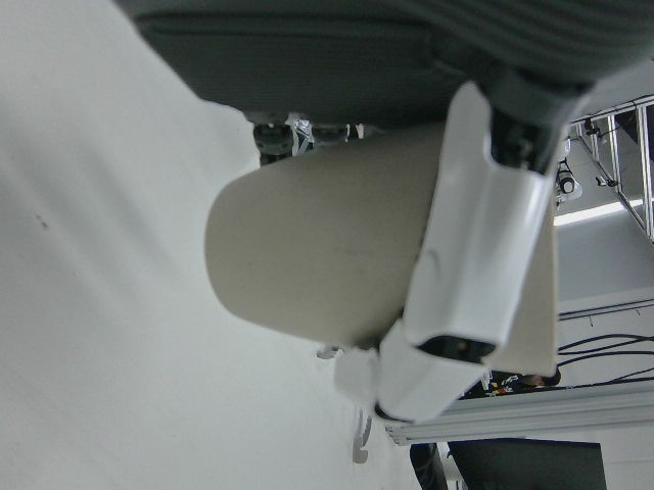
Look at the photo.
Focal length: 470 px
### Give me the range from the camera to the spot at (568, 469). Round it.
104 cm

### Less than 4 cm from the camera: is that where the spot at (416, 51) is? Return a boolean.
False

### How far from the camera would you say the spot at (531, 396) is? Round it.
72 cm

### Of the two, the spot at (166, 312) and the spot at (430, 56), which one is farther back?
The spot at (166, 312)

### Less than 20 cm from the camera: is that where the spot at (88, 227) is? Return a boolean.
False

